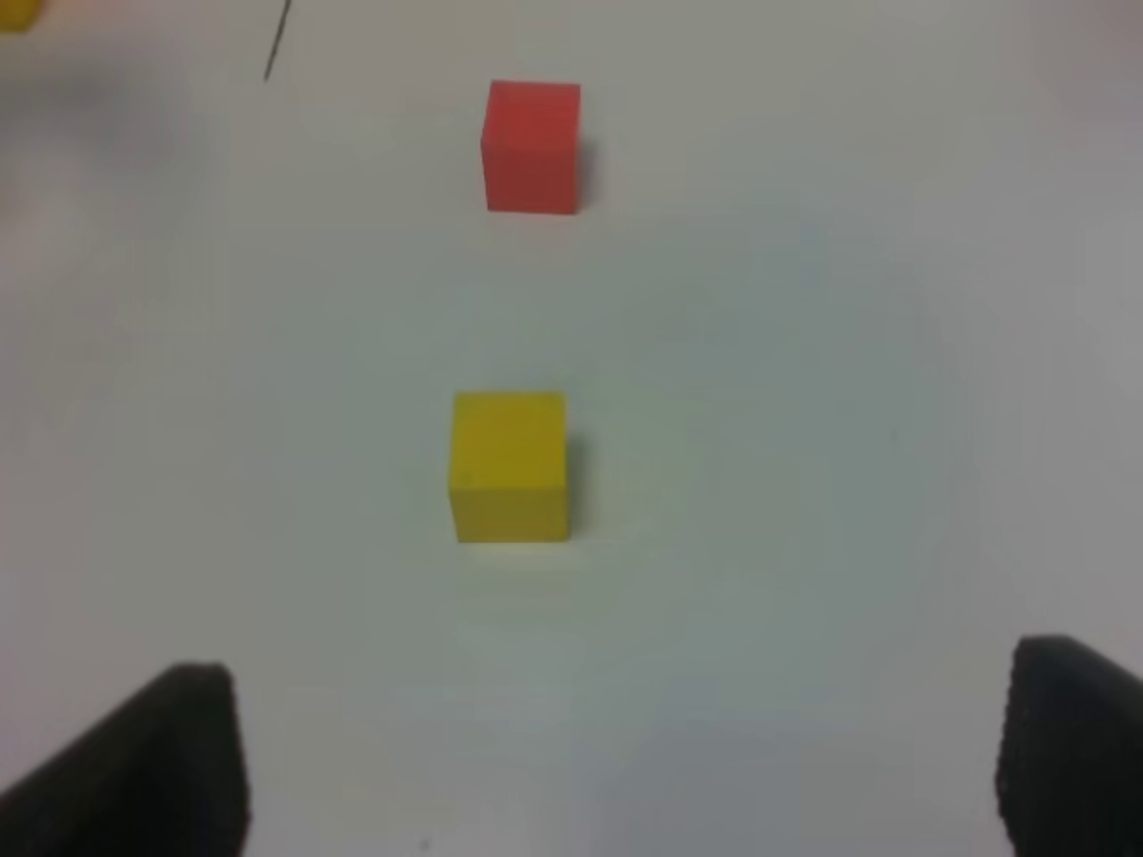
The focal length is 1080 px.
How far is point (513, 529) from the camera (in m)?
0.37
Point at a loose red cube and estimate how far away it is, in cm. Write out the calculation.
Position in the image: (534, 145)
Endpoints: (530, 83), (530, 211)
Size in pixels = 211 - 83 = 128 px
Real size ≈ 5.4 cm
Distance from the camera = focal length × real size / size in pixels = 1080 × 5.4 / 128 = 45.6 cm
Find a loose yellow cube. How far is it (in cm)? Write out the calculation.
Position in the image: (508, 463)
Endpoints: (508, 391), (508, 541)
Size in pixels = 541 - 391 = 150 px
Real size ≈ 5.2 cm
Distance from the camera = focal length × real size / size in pixels = 1080 × 5.2 / 150 = 37.4 cm
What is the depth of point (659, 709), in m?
0.35
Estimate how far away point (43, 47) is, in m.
0.54
